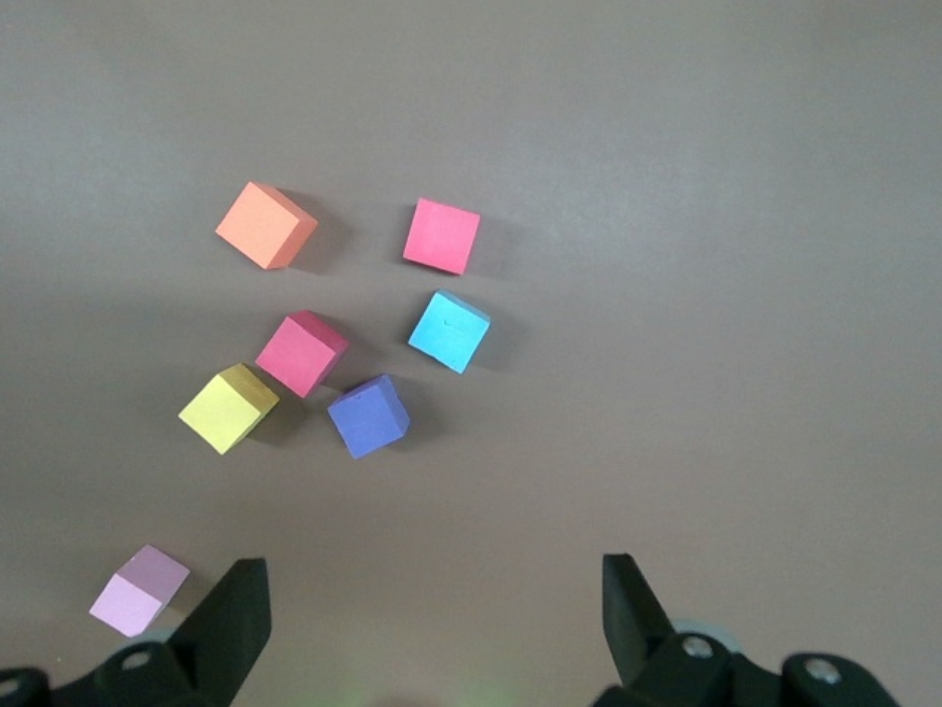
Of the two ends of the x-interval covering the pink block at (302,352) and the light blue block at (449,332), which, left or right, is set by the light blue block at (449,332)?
right
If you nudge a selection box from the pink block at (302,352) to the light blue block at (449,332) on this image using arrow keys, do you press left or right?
right
